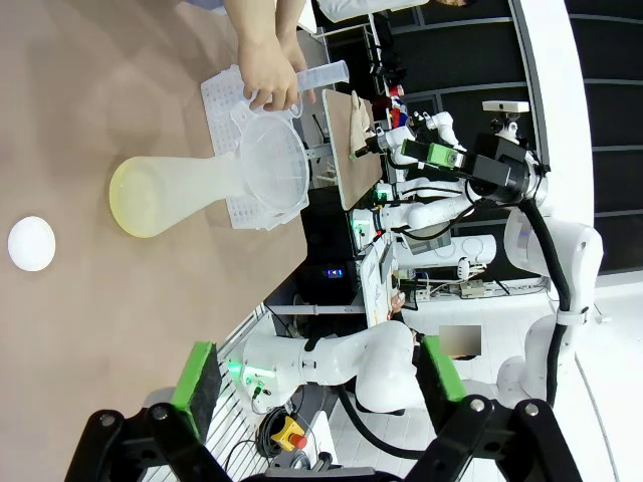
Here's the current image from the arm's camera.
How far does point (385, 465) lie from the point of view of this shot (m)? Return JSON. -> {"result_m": 2.5}
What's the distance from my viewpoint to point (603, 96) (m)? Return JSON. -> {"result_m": 3.3}
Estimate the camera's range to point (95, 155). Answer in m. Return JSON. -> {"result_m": 0.4}
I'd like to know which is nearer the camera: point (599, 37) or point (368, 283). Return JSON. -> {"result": "point (368, 283)"}
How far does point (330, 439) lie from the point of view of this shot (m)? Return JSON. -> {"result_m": 1.2}
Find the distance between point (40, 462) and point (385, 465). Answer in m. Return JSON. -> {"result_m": 2.8}
